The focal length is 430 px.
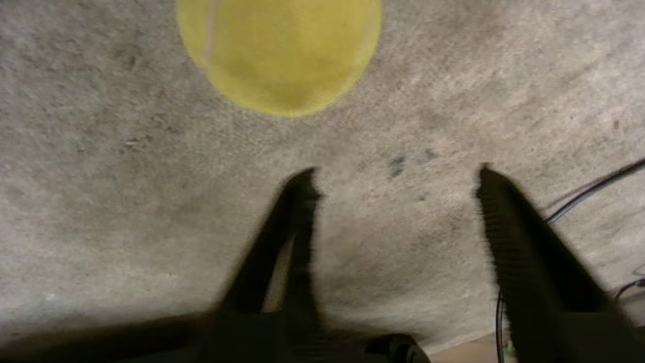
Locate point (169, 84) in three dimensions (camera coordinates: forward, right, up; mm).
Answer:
(202, -68, 44)

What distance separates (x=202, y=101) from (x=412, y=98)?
0.107 m

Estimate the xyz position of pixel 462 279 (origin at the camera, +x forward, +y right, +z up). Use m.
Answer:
(0.477, 0.162, -0.112)

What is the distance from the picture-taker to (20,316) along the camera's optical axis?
38.1 centimetres

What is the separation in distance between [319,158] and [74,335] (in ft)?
1.107

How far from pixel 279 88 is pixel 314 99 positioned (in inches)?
0.50

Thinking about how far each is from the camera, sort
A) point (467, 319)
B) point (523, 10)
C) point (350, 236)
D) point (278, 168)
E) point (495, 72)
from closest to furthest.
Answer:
point (523, 10) < point (495, 72) < point (278, 168) < point (350, 236) < point (467, 319)

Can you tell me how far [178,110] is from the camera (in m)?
0.215

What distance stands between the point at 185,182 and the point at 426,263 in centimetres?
25.6

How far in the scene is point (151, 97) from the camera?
8.15 inches

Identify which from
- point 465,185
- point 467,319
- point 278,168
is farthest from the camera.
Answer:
point 467,319

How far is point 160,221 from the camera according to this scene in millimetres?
292

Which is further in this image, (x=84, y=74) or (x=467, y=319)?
(x=467, y=319)

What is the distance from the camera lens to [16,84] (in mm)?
192

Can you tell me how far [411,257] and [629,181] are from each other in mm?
199

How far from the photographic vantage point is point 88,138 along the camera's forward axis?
22.3 centimetres

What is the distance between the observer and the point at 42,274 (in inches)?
12.89

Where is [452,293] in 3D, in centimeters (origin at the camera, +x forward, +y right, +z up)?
(51.2, 16.1, -13.7)

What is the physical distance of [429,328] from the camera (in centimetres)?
62.5

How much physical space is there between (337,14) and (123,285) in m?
0.318

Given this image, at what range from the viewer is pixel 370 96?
224mm

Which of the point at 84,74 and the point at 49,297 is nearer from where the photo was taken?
the point at 84,74

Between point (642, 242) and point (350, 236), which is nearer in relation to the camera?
point (350, 236)
